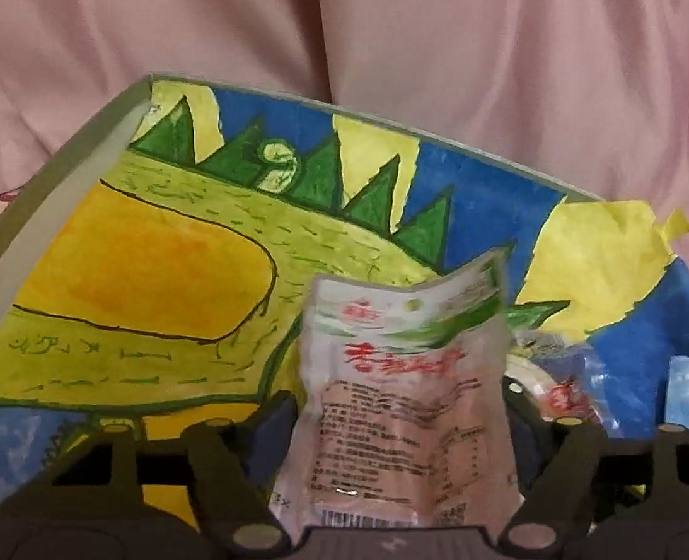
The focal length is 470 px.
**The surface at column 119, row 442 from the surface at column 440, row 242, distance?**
8.0 inches

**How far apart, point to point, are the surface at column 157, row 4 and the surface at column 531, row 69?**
9.1 inches

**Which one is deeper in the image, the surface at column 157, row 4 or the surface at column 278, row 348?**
the surface at column 157, row 4

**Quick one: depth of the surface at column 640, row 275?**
9.8 inches

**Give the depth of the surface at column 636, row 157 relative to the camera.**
10.6 inches

